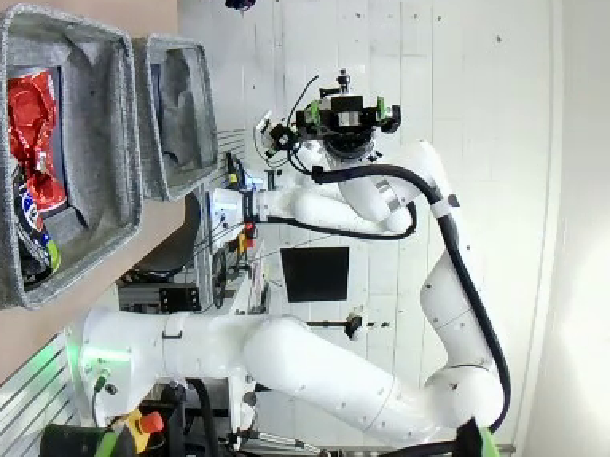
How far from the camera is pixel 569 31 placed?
10.584 feet

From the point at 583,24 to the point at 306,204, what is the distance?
228.4 cm

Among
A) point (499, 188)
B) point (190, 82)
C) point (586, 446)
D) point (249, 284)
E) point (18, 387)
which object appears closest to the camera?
point (18, 387)

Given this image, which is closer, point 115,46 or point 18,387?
point 115,46

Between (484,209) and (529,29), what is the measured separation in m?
1.231

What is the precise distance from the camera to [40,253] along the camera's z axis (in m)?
0.437

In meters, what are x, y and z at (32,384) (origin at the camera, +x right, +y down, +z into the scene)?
(-0.396, 0.222, 0.754)

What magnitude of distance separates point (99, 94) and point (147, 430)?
67.5 centimetres

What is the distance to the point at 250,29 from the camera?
11.766 ft

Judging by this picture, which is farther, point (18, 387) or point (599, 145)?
point (599, 145)

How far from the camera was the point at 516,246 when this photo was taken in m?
3.681

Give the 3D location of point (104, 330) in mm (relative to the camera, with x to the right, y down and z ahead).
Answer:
(-337, 168, 922)

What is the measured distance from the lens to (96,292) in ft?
2.233

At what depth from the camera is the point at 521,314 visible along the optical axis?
376.1 cm

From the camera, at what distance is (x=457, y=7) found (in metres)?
3.459

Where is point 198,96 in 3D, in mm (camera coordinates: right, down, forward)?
(-173, -221, 931)

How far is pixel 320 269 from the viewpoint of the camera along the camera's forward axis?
2.718 meters

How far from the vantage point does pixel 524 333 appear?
148.81 inches

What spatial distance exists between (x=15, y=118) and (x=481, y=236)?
3546 millimetres

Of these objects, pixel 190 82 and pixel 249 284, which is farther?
pixel 249 284

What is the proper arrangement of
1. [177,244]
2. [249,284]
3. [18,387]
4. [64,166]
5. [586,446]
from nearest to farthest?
[64,166], [18,387], [177,244], [249,284], [586,446]

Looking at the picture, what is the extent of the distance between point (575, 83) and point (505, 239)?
1.124 metres

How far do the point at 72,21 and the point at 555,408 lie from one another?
3628 mm
